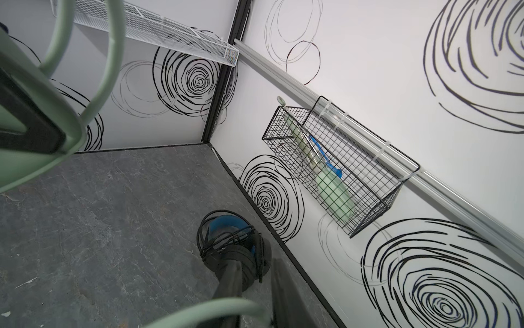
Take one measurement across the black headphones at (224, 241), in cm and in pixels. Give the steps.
True size ≈ 23.0 cm
Endpoints: (202, 220), (262, 278)
Apparent size = √((262 - 202)² + (278 - 220)²) = 83 px
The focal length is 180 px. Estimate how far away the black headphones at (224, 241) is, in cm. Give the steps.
Depth = focal length × true size / apparent size = 180 × 23.0 / 83 = 49.9 cm
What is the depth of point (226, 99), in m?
0.825
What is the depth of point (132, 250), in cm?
43.4
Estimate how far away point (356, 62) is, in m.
0.441
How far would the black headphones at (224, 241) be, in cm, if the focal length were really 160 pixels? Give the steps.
Depth = focal length × true size / apparent size = 160 × 23.0 / 83 = 44.3 cm
